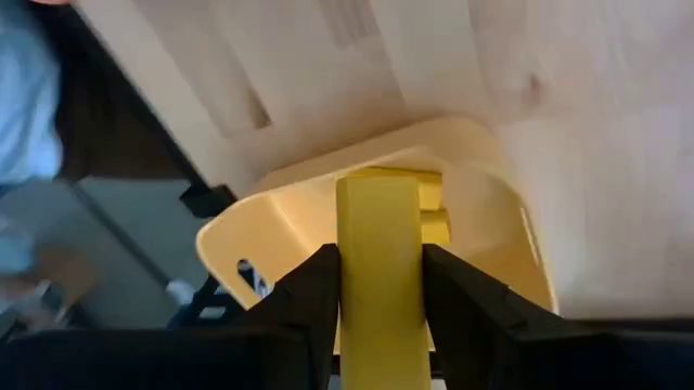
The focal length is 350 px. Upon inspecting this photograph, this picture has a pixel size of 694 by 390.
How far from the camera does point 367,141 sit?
0.235 metres

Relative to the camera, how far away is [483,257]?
26.9 cm

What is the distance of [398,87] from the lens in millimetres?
213

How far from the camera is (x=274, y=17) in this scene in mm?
205

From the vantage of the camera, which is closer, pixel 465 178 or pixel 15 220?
pixel 465 178

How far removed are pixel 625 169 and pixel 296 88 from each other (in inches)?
8.28

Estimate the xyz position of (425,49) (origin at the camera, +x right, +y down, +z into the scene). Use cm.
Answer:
(4.3, -8.3, 19.6)

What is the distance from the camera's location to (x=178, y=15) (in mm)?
219

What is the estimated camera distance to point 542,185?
23.1cm

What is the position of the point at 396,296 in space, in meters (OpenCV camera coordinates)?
(0.013, 0.027, 0.095)

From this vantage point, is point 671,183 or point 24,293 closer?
point 671,183

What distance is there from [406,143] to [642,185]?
155mm

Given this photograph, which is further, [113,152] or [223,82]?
[113,152]

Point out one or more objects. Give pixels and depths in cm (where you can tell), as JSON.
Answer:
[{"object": "yellow block", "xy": [377, 234], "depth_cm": 9.8}, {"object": "yellow tray", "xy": [476, 172]}]

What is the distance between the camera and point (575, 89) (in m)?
0.190

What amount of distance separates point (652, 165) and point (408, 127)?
145 millimetres

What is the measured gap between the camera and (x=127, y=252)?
74.62 inches

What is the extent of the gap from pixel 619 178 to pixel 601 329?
15.5 cm
